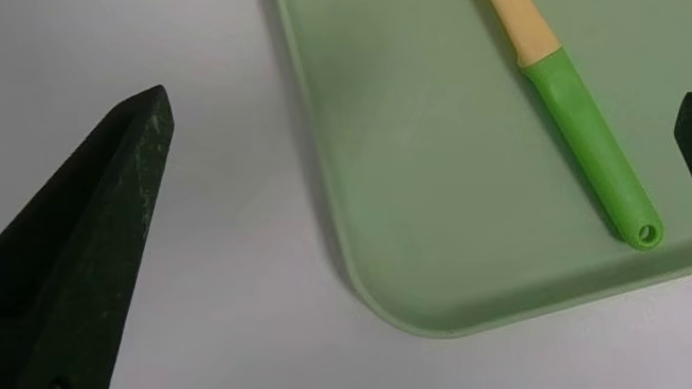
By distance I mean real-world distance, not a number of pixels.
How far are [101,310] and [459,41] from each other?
0.580ft

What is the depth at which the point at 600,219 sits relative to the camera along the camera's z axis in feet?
0.798

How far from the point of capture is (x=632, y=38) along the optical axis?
0.779 feet

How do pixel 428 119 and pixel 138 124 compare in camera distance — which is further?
pixel 428 119

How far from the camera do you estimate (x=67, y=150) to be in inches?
9.64

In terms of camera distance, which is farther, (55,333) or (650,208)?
(650,208)

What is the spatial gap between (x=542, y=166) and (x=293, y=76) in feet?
0.309

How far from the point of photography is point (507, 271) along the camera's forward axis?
24.5cm

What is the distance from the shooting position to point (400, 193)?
0.799 ft

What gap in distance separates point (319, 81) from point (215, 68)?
0.037 metres

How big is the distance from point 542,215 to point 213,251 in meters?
0.118

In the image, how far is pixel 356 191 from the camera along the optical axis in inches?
9.58

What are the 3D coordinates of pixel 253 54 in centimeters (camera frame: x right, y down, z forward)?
(-3.3, -5.0, 24.1)

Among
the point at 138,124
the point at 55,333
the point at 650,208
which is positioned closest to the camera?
the point at 55,333

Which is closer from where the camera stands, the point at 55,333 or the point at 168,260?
the point at 55,333

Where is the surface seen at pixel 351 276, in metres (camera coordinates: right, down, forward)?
(0.002, 0.027, 0.236)

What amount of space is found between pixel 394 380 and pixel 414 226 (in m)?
0.056

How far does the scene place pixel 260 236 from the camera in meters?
0.247

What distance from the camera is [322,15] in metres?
0.238

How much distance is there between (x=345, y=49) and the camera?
0.239 metres

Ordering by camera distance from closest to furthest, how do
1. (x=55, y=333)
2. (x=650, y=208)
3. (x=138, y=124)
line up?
1. (x=55, y=333)
2. (x=138, y=124)
3. (x=650, y=208)

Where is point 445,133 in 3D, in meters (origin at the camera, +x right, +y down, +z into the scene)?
(0.036, -0.022, 0.241)

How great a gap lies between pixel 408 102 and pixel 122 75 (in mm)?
102
